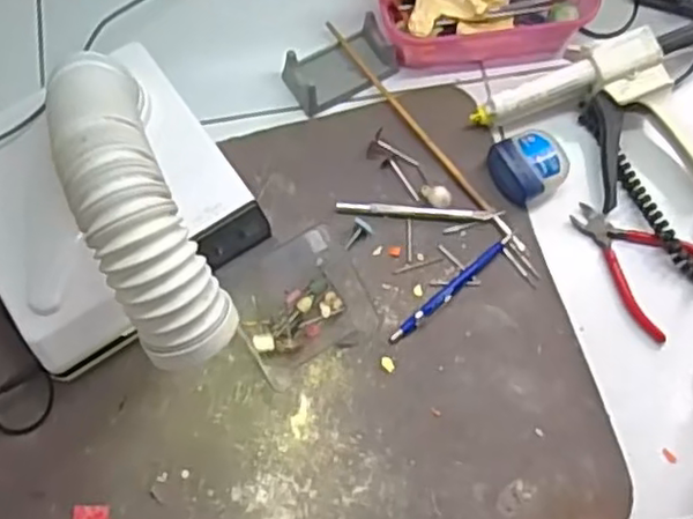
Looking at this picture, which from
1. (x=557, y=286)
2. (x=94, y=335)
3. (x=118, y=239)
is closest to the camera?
(x=118, y=239)

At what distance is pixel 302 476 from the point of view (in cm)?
59.0

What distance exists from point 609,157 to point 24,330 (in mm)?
487

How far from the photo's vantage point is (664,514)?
0.580 metres

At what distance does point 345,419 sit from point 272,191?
202 mm

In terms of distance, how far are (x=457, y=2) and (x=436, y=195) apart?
7.21 inches

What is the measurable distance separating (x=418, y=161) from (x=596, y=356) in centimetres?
21.8

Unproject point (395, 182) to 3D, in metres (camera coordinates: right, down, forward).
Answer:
(0.043, -0.068, 0.668)

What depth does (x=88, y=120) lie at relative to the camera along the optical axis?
0.479 m

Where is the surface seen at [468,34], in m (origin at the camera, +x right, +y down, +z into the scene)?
(0.111, -0.204, 0.688)

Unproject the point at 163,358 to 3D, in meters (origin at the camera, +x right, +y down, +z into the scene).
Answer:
(-0.116, 0.063, 0.494)

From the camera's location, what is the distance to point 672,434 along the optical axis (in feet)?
1.994

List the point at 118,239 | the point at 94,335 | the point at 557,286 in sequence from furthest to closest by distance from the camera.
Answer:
the point at 557,286 > the point at 94,335 > the point at 118,239

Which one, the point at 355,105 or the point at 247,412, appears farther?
the point at 355,105

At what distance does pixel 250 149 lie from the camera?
678mm

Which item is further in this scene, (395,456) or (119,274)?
(395,456)

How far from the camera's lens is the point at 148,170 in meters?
0.470

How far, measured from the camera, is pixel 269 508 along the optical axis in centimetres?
58.2

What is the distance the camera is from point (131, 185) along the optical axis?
0.462m

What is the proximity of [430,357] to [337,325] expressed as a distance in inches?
3.07

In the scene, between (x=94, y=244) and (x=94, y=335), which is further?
(x=94, y=335)

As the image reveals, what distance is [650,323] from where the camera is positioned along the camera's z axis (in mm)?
630

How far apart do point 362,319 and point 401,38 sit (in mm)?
254
